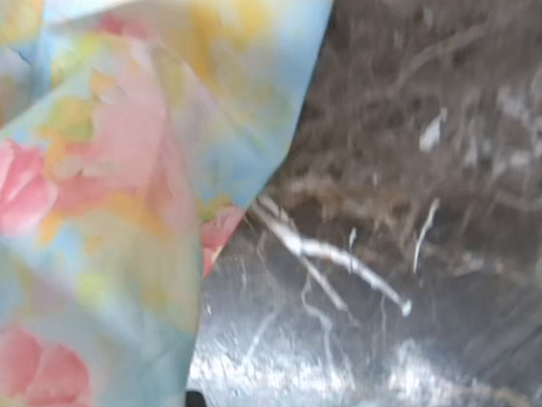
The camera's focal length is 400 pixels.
The image puts the spot at pixel (245, 110) at a depth of 17.3 cm.
The distance between the camera and the spot at pixel (336, 141) comes out to 18.1 cm.
Seen from the camera, the spot at pixel (274, 366) lies at a depth of 19.1 cm.
The distance between the lens and the spot at pixel (509, 352) is 18.2 cm.
Judging by eye, the spot at pixel (354, 393) is 18.9 cm from the camera.
The range from the camera to the spot at pixel (32, 3) is 17.0 cm.
The distance between the camera and the spot at pixel (349, 292) comes out to 18.6 cm.
